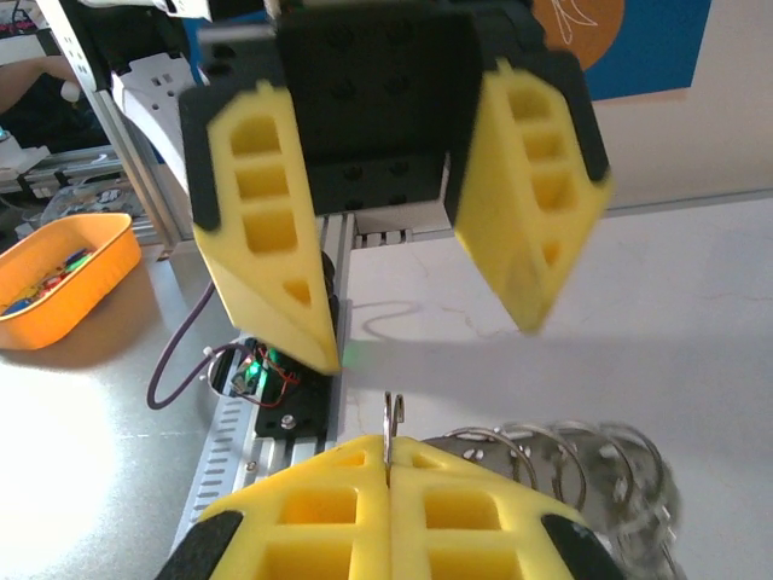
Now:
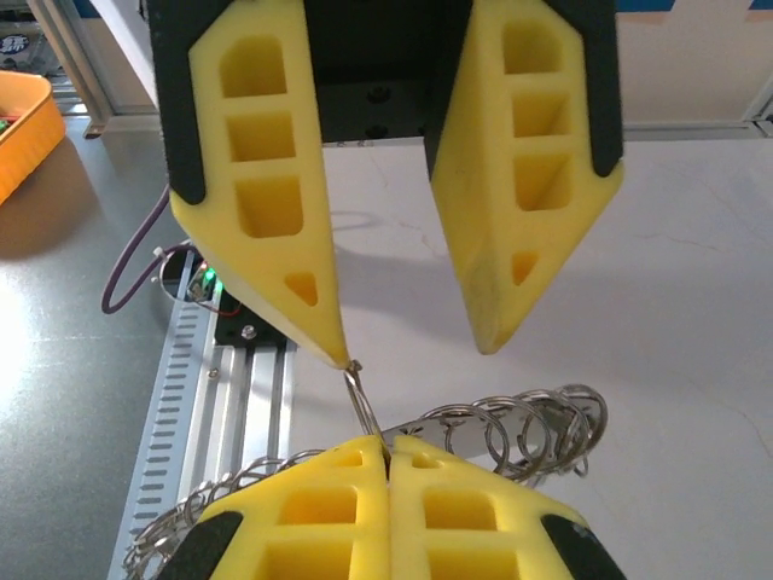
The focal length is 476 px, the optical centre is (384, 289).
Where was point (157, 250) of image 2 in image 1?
[207, 349]
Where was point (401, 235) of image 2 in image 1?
[443, 318]
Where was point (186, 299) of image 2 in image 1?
[231, 394]
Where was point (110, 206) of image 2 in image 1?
[170, 315]
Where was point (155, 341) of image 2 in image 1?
[197, 436]
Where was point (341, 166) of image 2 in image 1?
[383, 261]
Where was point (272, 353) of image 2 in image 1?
[312, 443]
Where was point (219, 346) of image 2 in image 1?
[259, 438]
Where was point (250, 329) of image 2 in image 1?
[289, 418]
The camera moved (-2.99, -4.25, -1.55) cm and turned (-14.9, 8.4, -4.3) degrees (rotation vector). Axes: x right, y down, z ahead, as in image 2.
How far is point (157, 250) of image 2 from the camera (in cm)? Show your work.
Match in image 1: (207, 349)
Lens distortion: small
Without the rotation = (207, 349) rotated by (14.9, -8.4, 4.3) degrees = (121, 207)
Shift in y = 207 − 250 = -43 px
Pixels from centre = 207 − 289 = -82 px
Depth = (focal length × move down − pixels from centre × move ahead) / shift = (476 × (-4.25) − (-82) × (-1.55)) / (-43) = (-2023 − 127.1) / (-43) = -2150.1 / (-43) = 50.0 cm
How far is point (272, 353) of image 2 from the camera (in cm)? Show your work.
Match in image 1: (312, 443)
Lens distortion: small
Without the rotation = (312, 443) rotated by (14.9, -8.4, 4.3) degrees = (237, 309)
Shift in y = 309 − 353 = -44 px
Pixels from centre = 309 − 289 = 20 px
Depth = (focal length × move down − pixels from centre × move ahead) / shift = (476 × (-4.25) − 20 × (-1.55)) / (-44) = (-2023 − (-31)) / (-44) = -1992 / (-44) = 45.3 cm
